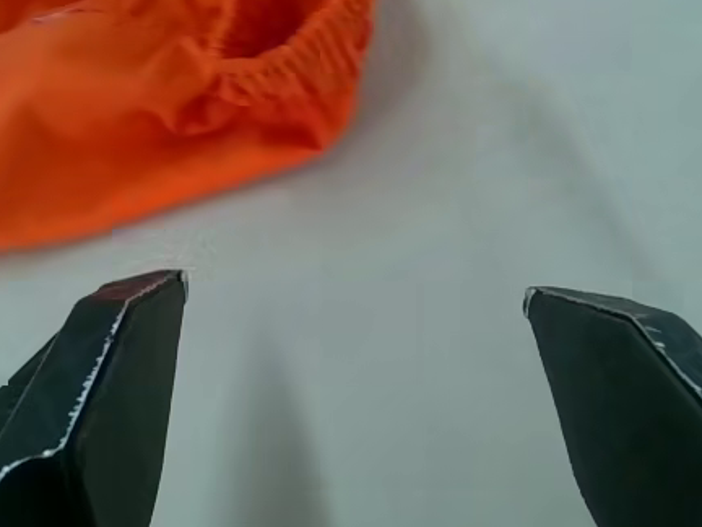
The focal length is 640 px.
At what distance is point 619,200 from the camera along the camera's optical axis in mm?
153

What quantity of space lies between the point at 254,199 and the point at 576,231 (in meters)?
0.077

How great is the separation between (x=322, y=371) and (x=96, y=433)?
7.6 centimetres

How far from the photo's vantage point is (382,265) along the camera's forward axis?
14.9 cm

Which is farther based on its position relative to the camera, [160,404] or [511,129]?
[511,129]

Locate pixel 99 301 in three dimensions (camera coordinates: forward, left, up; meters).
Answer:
(0.074, 0.030, -0.005)

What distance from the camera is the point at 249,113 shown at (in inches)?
6.05

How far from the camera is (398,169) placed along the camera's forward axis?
165 millimetres

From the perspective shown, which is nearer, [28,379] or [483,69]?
[28,379]

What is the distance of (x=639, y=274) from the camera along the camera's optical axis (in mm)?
141

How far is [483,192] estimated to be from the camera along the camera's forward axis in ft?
0.519

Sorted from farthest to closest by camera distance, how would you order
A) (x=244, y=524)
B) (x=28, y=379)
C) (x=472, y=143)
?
1. (x=472, y=143)
2. (x=244, y=524)
3. (x=28, y=379)

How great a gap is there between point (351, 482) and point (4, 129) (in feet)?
0.389

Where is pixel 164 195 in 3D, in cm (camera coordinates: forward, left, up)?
(15.7, 4.6, 1.7)

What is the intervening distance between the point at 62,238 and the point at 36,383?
0.104m

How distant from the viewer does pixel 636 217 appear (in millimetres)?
150

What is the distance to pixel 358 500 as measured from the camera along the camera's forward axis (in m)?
0.117

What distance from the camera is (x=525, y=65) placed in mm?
182

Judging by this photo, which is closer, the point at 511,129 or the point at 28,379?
the point at 28,379

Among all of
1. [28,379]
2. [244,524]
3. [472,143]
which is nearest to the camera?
[28,379]

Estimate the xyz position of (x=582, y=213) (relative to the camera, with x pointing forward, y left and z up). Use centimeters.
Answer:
(15.2, -5.4, 1.2)

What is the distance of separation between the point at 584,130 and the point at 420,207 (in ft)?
0.159

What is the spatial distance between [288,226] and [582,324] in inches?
3.43
